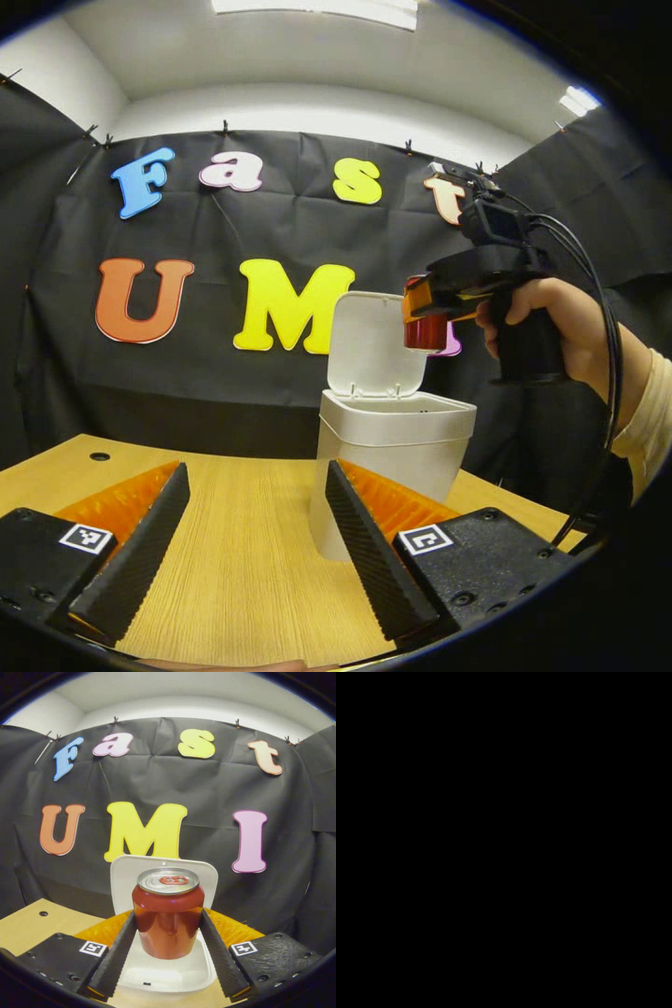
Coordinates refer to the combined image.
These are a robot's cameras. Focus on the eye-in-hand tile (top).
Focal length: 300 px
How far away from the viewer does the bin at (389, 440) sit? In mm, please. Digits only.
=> 302
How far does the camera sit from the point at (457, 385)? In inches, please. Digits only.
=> 36
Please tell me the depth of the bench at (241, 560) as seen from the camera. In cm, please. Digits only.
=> 29
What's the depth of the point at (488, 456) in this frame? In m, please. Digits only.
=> 0.92
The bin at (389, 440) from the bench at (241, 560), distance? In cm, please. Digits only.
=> 29
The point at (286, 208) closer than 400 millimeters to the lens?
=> Nope
